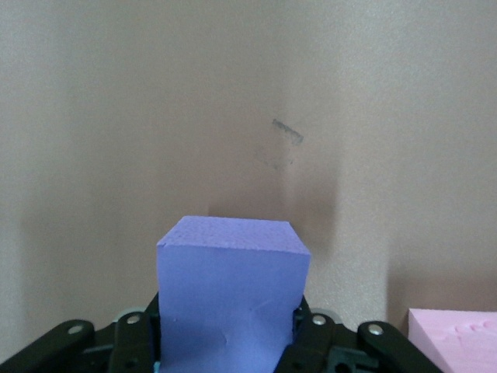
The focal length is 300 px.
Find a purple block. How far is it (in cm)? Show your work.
Location: (231, 275)
Opposite edges: (159, 294), (302, 294)
Size in pixels = 302 - 159 = 143 px
True size ≈ 5.7 cm
Distance from the camera = focal length × true size / size in pixels = 300 × 5.7 / 143 = 12.0 cm
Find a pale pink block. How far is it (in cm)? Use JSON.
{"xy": [458, 339], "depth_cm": 14.2}
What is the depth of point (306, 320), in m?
0.115
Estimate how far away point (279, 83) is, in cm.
16.8
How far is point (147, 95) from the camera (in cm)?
17.9
